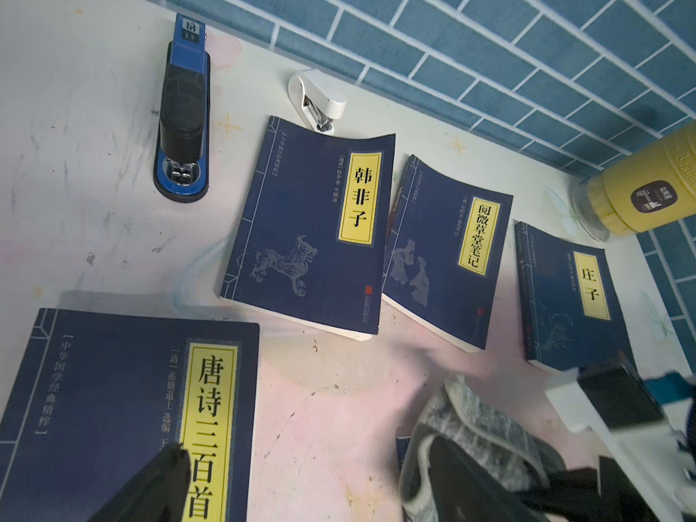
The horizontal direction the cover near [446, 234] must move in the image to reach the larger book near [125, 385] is left.
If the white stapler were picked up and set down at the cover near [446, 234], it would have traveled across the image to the right.
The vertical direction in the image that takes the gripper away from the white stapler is down.
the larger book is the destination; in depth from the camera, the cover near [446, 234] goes closer
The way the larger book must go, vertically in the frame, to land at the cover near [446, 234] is up.
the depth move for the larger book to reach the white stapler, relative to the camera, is farther
